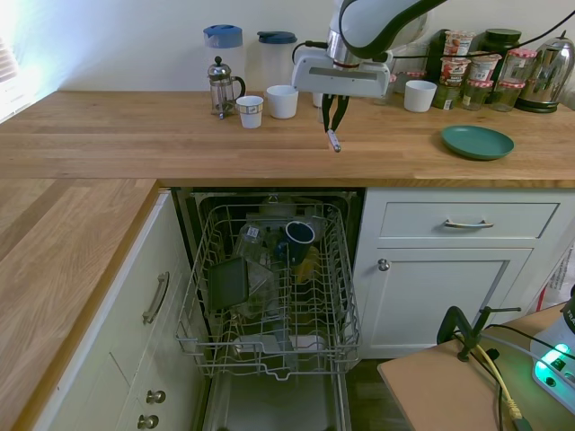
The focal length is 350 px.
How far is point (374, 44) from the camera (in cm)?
53.5
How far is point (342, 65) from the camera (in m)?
0.698
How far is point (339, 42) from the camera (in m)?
0.660
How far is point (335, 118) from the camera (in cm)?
80.2
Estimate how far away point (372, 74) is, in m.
0.726
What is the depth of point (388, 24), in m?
0.508
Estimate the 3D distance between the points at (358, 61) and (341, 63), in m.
0.032
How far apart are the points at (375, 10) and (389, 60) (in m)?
0.200
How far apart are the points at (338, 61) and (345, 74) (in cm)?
3.8
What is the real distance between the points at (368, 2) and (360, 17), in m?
0.021
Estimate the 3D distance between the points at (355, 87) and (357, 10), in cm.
22.9
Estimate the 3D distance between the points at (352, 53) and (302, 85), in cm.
18.2
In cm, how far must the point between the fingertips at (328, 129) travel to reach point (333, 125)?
2.3
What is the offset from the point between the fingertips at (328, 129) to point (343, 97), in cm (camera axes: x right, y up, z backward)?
2.5, 5.3, 6.8
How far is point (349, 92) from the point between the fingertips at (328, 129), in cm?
10.7
